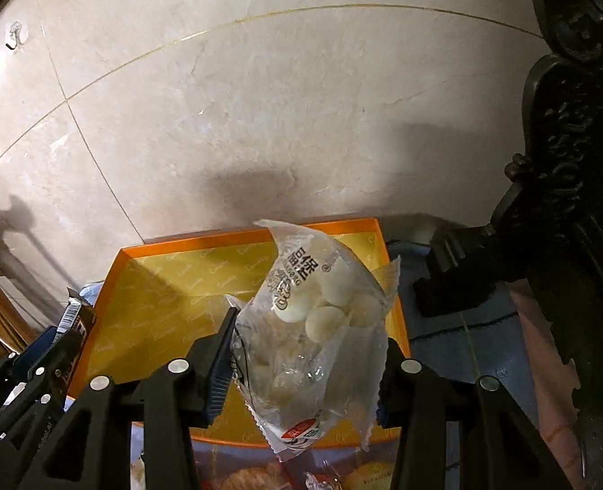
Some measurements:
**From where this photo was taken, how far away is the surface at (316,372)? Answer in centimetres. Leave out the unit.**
8.1

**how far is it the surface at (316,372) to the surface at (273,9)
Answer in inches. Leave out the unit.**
9.4

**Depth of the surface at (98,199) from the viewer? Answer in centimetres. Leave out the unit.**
30.0

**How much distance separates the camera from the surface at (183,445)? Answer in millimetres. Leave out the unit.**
47

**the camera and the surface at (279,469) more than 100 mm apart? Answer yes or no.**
yes

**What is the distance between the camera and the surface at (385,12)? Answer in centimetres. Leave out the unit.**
15.5

